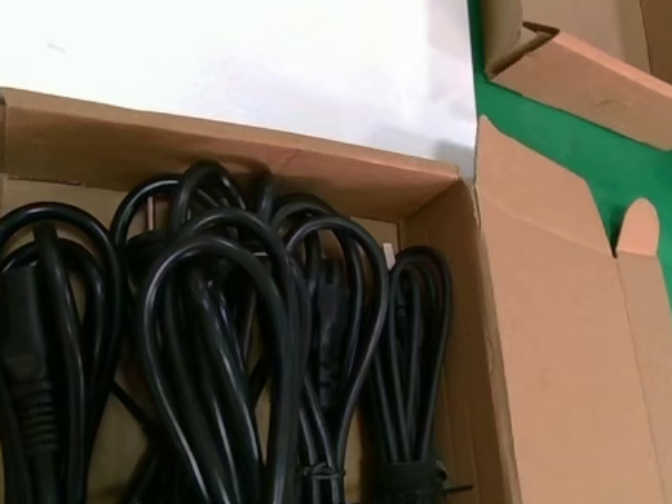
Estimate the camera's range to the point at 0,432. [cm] Its depth is about 18.1 centimeters.
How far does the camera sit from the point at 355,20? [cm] 33.7 centimeters.
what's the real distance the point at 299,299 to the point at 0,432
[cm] My estimate is 10.2 centimeters.
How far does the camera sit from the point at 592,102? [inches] Somewhere near 15.7 inches.
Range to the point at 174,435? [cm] The camera is 17.9 centimeters from the point at 174,435.
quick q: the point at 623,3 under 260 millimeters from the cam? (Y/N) N
